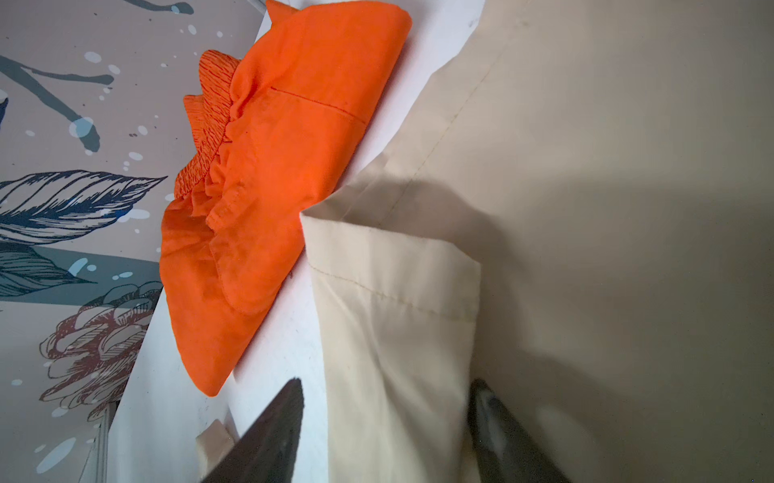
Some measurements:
what depth is the beige cloth at pixel x=579, y=155 at
Reply in plain English.
97 millimeters or so.
Relative to my fingertips, how far to the side is the beige cloth at pixel x=579, y=155? Reply in plain English.
Roughly 71 millimeters right for the beige cloth at pixel x=579, y=155.
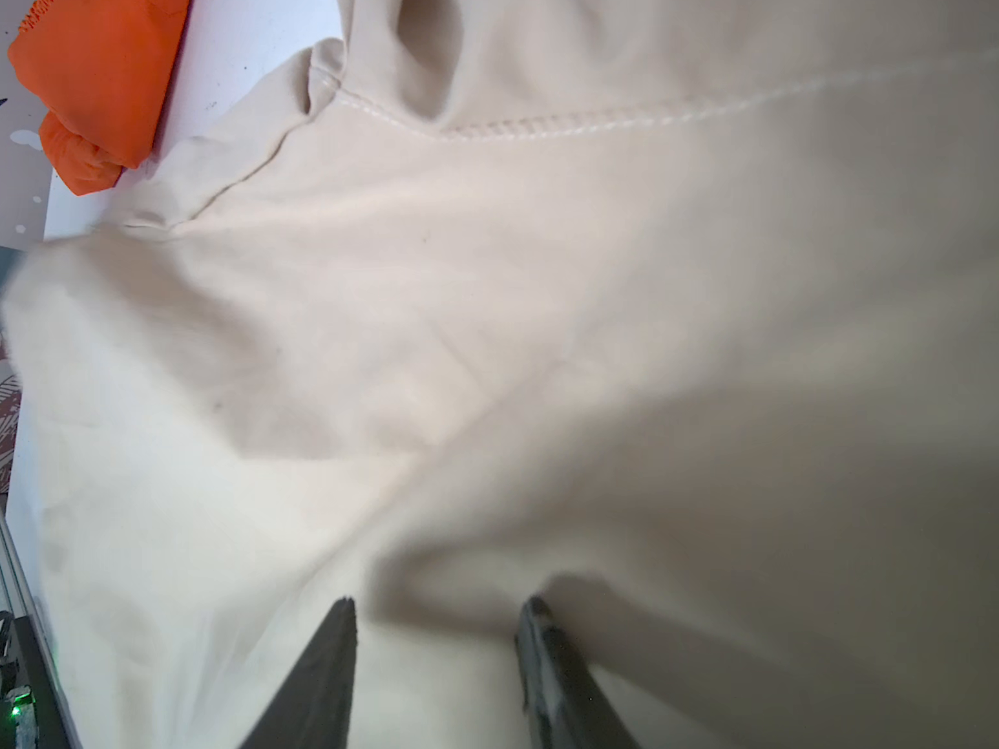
what depth is the beige cloth at pixel x=585, y=302 at
Reply in plain English.
82 millimeters or so.
Relative to my fingertips, how far to the side is the beige cloth at pixel x=585, y=302? Reply in plain English.
Roughly 29 millimeters right for the beige cloth at pixel x=585, y=302.
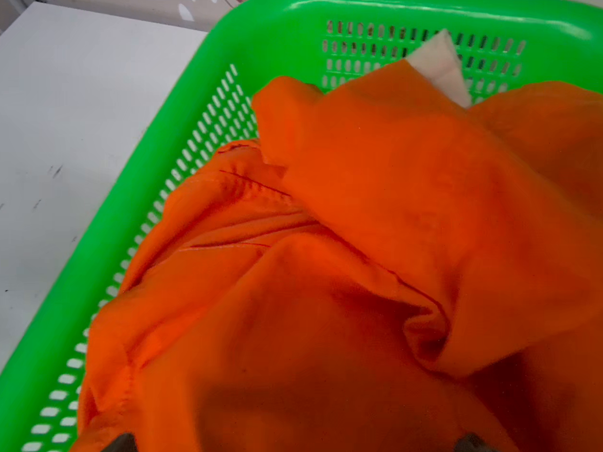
what depth is the green basket at pixel x=313, y=32 at
Reply in plain English.
232 millimeters or so.
Relative to my fingertips, how far to the side is the green basket at pixel x=313, y=32? Reply in plain English.
Roughly 15 millimeters right for the green basket at pixel x=313, y=32.
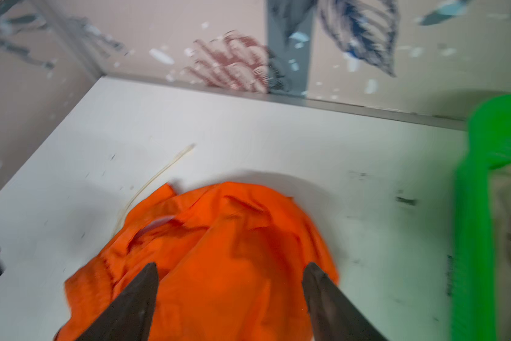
what depth is the cloth at pixel x=235, y=248 at
Reply in plain English.
240 millimeters or so.
Relative to my fingertips, how far to the side is the cloth at pixel x=235, y=248? Reply in plain English.
Roughly 7 millimeters right for the cloth at pixel x=235, y=248.
